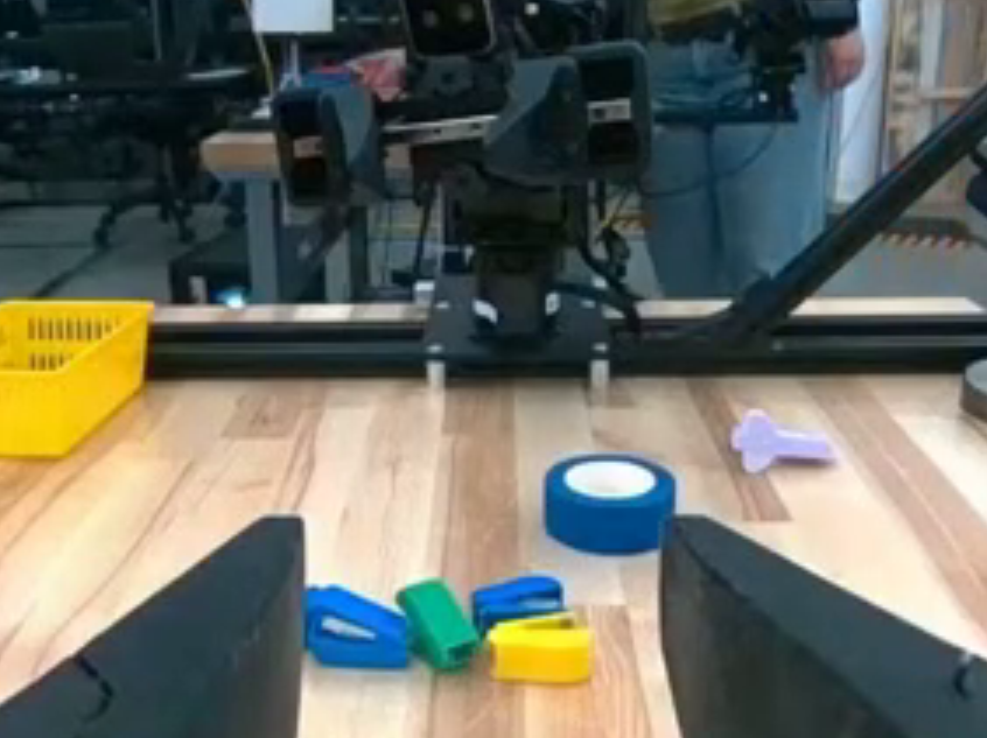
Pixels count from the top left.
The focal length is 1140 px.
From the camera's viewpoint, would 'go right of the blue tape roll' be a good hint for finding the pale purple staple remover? Yes
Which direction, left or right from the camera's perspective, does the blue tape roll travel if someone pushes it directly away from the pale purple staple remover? Left
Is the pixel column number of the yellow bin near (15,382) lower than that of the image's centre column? Yes
